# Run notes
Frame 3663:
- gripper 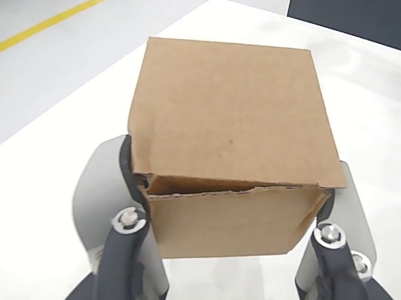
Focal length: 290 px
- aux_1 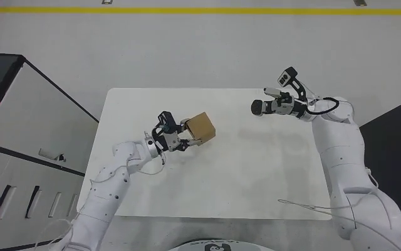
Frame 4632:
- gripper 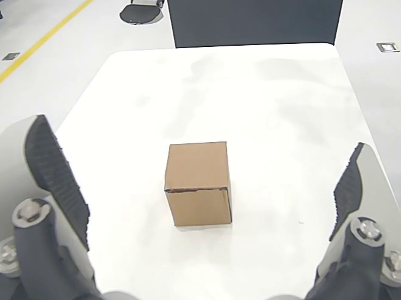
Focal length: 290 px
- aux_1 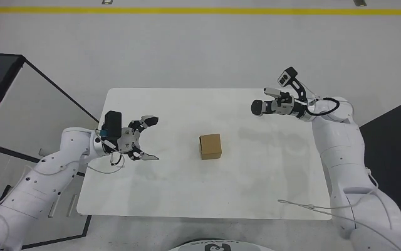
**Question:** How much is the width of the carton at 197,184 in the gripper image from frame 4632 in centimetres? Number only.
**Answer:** 8.0

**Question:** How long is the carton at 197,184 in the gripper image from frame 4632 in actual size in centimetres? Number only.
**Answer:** 11.5

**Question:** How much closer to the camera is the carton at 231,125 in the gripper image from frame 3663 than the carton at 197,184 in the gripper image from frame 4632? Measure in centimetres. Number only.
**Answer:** 24.5

